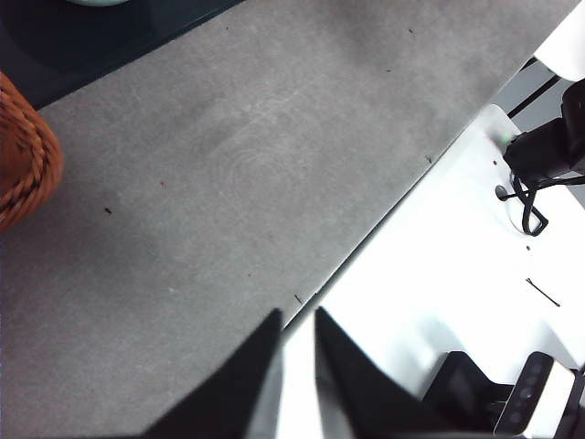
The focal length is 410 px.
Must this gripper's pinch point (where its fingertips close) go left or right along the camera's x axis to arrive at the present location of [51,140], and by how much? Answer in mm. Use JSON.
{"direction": "left", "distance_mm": 140}

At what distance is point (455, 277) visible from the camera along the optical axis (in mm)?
421

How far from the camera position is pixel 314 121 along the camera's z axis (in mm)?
396

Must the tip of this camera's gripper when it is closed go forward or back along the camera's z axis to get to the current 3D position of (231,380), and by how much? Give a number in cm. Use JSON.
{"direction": "back", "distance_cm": 4.2}

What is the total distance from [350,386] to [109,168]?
0.909 ft

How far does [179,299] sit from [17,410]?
112 millimetres

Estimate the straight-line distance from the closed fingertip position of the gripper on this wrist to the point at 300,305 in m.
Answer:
0.222

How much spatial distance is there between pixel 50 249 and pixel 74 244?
1.4 cm

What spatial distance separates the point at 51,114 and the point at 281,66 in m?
0.201

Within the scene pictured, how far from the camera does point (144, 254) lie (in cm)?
29.9

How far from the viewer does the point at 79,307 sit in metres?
0.273

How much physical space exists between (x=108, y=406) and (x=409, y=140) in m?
0.362

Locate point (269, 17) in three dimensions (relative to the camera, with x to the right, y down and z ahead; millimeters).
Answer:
(-29, -196, 404)

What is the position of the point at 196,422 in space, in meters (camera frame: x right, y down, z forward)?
(-0.017, 0.034, 0.069)

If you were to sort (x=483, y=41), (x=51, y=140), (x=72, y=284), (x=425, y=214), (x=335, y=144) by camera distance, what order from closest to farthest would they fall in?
(x=51, y=140) < (x=72, y=284) < (x=335, y=144) < (x=425, y=214) < (x=483, y=41)

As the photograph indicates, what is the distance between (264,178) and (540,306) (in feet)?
1.123

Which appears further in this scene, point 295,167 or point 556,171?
point 556,171

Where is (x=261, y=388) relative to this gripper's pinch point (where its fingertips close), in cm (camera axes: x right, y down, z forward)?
(-0.8, 0.4, -4.0)

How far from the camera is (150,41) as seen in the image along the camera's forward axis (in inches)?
13.46

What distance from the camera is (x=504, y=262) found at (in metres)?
0.456

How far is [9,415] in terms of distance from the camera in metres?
0.243

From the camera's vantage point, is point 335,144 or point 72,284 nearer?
point 72,284

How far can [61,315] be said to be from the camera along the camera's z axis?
26.7 cm

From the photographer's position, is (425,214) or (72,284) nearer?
(72,284)

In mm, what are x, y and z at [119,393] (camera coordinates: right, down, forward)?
(-117, 113, 271)

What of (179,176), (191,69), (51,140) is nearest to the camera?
(51,140)

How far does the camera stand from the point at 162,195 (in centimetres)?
31.5
